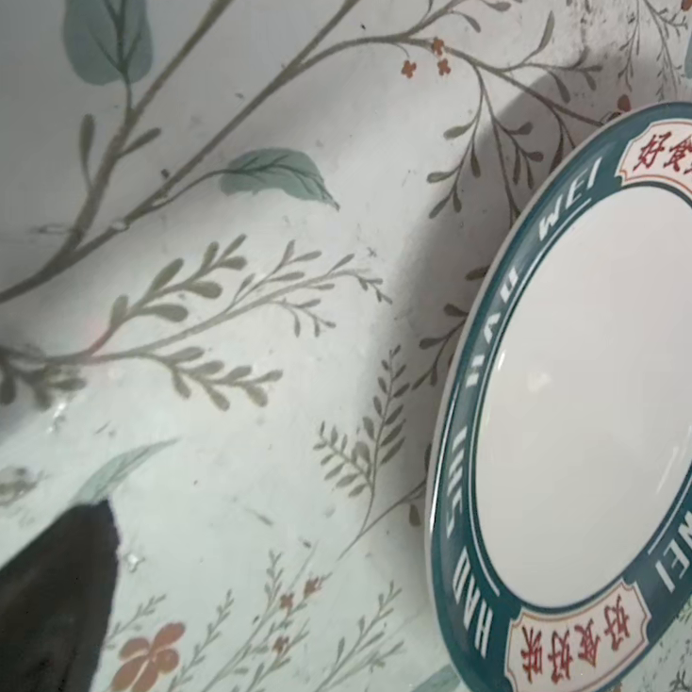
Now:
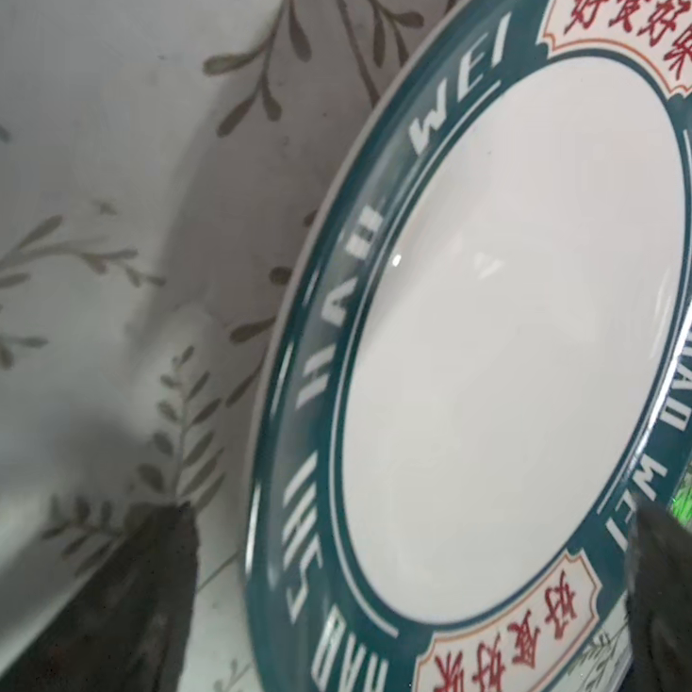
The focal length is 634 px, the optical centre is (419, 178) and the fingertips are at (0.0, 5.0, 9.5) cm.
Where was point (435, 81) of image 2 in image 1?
[556, 195]
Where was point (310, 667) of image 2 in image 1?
[453, 588]
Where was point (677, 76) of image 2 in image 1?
out of view
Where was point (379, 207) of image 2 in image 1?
[517, 270]
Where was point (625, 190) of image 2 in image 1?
[674, 286]
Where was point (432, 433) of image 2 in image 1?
[526, 442]
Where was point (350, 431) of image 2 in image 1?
[483, 417]
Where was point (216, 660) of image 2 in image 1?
[382, 577]
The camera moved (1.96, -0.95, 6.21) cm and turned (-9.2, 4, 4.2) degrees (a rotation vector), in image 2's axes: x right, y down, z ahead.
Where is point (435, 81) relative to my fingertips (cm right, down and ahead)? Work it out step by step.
In image 1: (556, 195)
Lens distortion: small
Corrected for the turn = (556, 195) rotated by (9.2, -4, -4.2) degrees = (508, 85)
Disparity in x = 508 - 435 = 73 px
Pixels from centre = 508 - 419 = 89 px
Depth = (focal length * move right - pixels from centre * move ahead) / disparity = (634 * 1.96 - 89 * 6.21) / 73 = (1242.64 - 552.69) / 73 = 689.95 / 73 = 9.5 cm
Right of the camera = (x - centre x) * depth / focal length = (435 - 419) * 9.5 / 634 = 0.2 cm
Down from the camera = (y - centre y) * depth / focal length = (81 - 178) * 9.5 / 634 = -1.5 cm
From the fingertips = (right, down, depth) - fingertips = (0.2, -1.5, 9.5) - (0.0, 5.0, 9.5) = (0.2, -6.5, 0.0) cm
Is that point where the fingertips would close? no
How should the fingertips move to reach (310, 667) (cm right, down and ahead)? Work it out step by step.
In image 1: (453, 588)
Lens distortion: small
Corrected for the turn = (453, 588) rotated by (9.2, -4, -4.2) degrees = (432, 454)
Disparity in y = 454 - 667 = -213 px
Pixels from centre = 454 - 178 = 276 px
Depth = (focal length * move down - pixels from centre * move ahead) / disparity = (634 * (-0.95) - 276 * 6.21) / (-213) = (-602.3 - 1713.96) / (-213) = -2316.26 / (-213) = 10.9 cm
Right of the camera ≈ -1.8 cm
Down from the camera ≈ 7.9 cm
From the fingertips = (right, down, depth) - fingertips = (-1.8, 7.9, 10.9) - (0.0, 5.0, 9.5) = (-1.8, 2.9, 1.4) cm
Is that point where the fingertips would close? no
